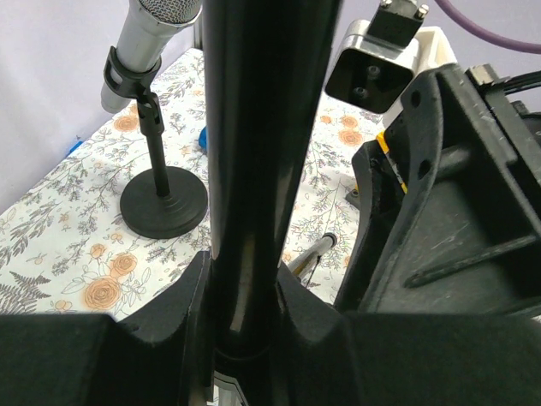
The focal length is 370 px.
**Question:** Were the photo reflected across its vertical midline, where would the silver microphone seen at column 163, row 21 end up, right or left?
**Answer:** right

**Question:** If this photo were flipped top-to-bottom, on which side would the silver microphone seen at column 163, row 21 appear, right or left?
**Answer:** left

